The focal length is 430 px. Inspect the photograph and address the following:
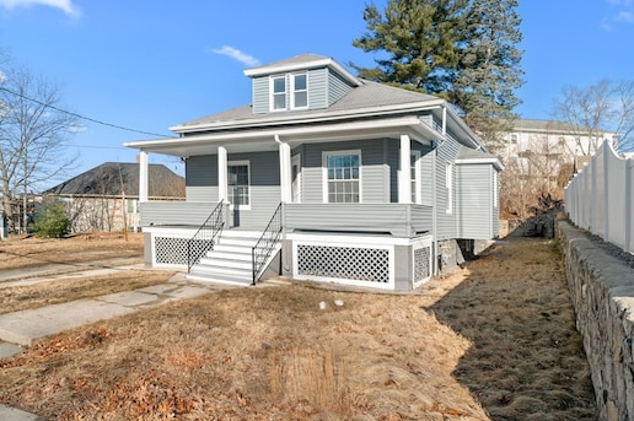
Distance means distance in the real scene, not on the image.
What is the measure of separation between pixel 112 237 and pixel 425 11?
2286cm

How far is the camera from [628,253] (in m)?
4.76

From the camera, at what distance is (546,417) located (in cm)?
333

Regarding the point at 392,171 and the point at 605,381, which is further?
the point at 392,171

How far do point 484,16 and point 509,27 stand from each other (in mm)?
2091

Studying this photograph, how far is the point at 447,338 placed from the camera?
5.66 meters

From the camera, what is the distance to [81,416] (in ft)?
11.9

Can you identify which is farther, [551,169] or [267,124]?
[551,169]

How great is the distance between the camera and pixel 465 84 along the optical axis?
28639 millimetres

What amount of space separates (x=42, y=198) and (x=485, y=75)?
99.2 feet

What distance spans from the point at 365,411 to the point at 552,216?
27.3 metres

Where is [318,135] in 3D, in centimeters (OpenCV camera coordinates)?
(6, -186, 1078)

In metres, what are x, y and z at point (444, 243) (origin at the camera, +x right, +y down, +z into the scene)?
(3.96, 1.03, 13.18)

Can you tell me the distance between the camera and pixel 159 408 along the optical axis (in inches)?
144

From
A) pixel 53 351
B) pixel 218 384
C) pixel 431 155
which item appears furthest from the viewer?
pixel 431 155

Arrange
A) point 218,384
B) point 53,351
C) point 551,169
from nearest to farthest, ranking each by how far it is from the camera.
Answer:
point 218,384 → point 53,351 → point 551,169

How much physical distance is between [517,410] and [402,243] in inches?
242

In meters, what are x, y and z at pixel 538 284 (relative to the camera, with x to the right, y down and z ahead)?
(4.80, 1.60, 9.08)

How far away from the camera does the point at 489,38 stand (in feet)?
101

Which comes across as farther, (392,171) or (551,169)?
(551,169)

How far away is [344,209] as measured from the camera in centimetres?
1031

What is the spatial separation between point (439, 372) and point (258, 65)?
41.2 ft

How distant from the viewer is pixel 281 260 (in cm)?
1089
